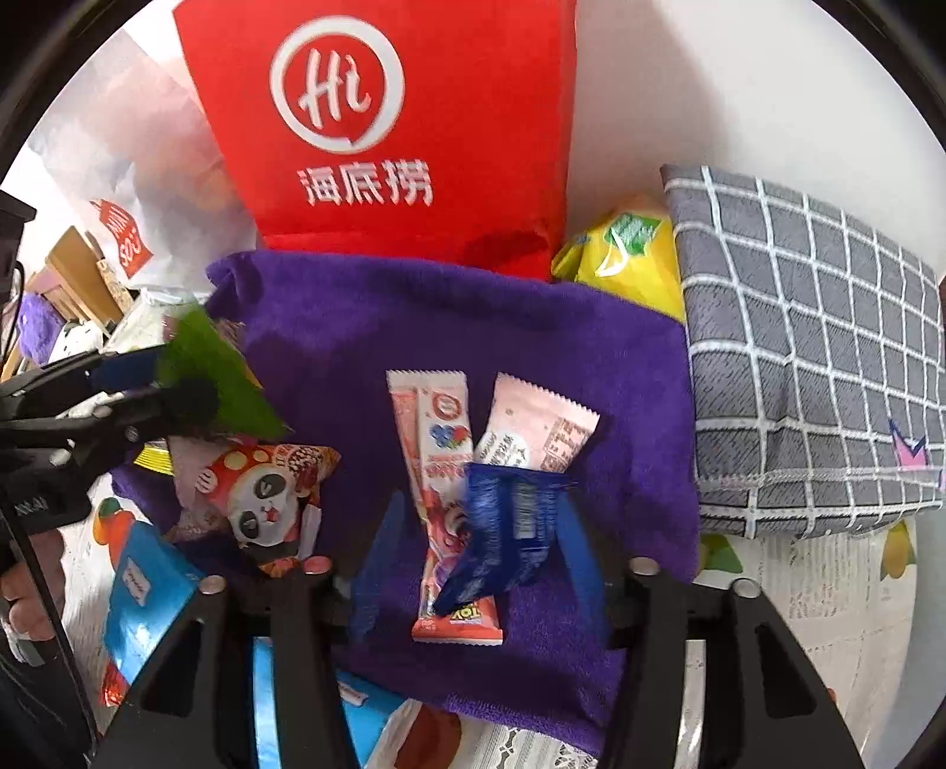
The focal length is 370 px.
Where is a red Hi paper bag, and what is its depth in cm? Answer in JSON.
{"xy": [391, 125], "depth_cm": 14.0}
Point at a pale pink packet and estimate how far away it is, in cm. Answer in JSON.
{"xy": [533, 432], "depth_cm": 16.7}
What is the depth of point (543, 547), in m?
0.128
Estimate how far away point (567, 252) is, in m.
0.209
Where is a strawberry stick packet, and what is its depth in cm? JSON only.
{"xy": [438, 474], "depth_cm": 14.8}
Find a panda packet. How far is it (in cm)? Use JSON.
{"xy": [266, 491], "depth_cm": 13.7}
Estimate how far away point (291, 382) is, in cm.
21.3
